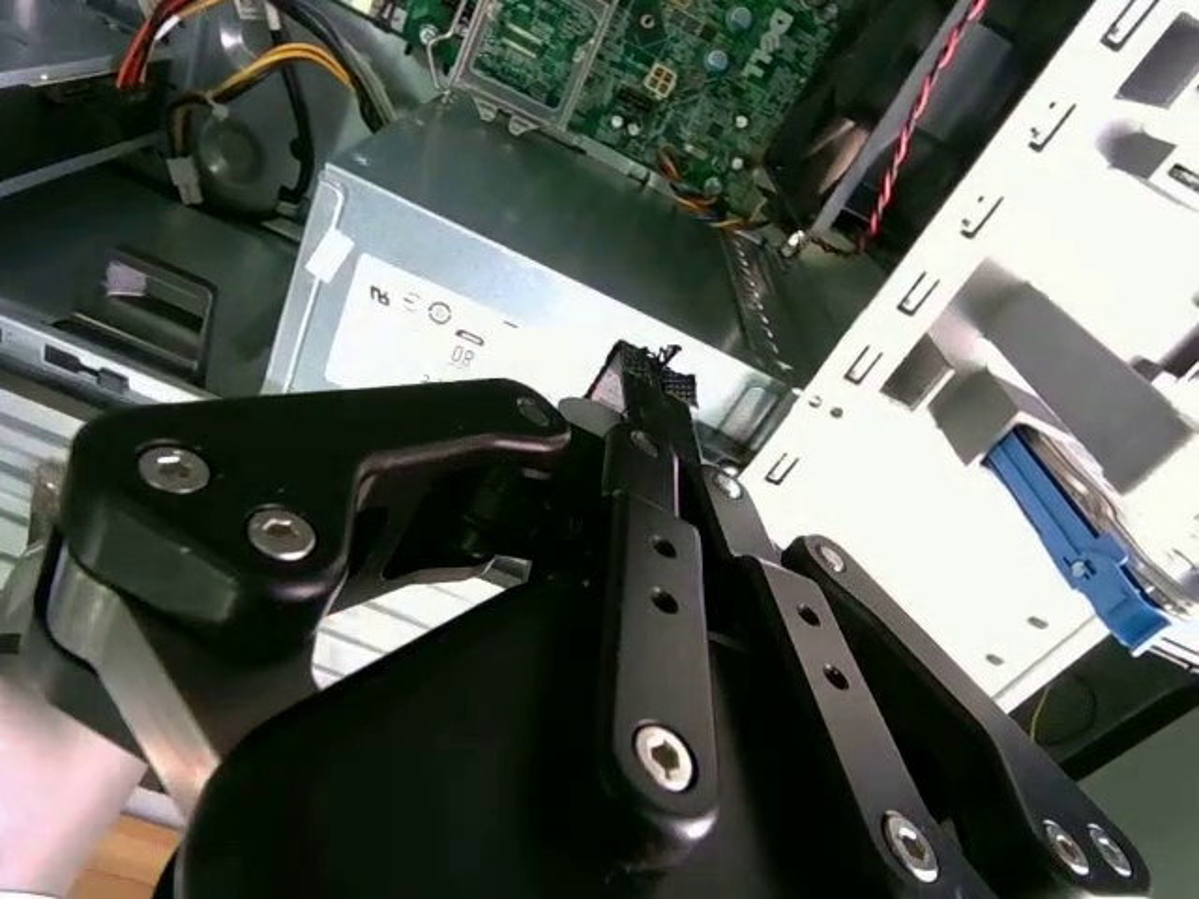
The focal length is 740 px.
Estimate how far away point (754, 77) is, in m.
0.296
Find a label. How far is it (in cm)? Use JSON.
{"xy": [405, 332], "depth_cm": 21.2}
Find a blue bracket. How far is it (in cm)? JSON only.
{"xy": [1089, 557], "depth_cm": 28.2}
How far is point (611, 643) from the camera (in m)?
0.074
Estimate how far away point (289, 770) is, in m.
0.057
